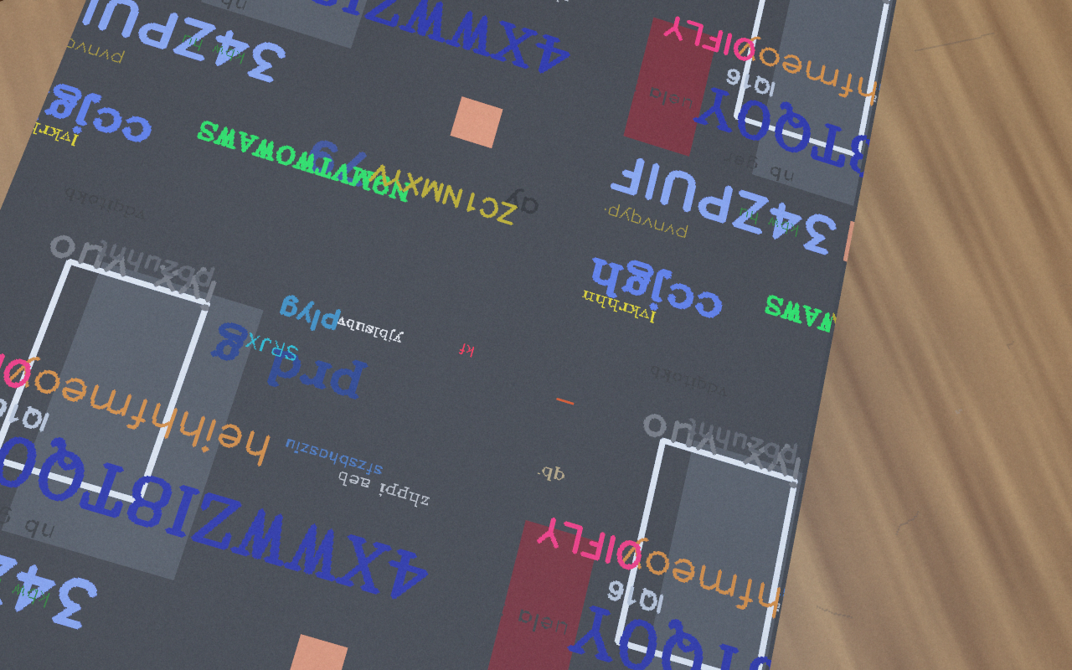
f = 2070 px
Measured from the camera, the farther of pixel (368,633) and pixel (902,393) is pixel (902,393).
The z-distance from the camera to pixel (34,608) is 0.326 m.
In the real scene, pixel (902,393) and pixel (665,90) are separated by 0.075 m, point to point.
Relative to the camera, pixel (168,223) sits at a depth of 0.358 m.
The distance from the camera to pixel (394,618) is 0.337 m.
